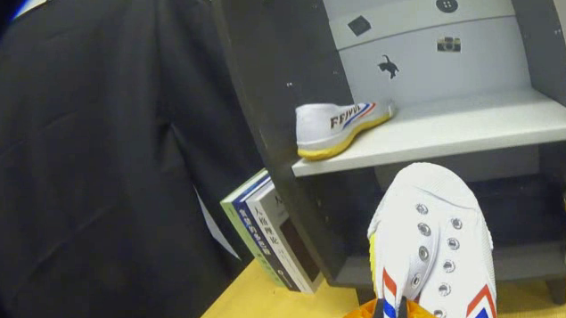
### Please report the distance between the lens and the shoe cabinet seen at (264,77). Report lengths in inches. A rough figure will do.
about 14 inches

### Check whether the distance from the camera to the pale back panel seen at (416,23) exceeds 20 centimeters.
yes

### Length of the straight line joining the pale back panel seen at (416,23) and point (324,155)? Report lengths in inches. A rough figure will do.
about 13 inches

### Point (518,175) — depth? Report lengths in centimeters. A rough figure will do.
about 39 centimeters

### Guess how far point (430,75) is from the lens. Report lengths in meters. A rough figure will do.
about 0.45 meters

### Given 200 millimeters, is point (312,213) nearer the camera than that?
no

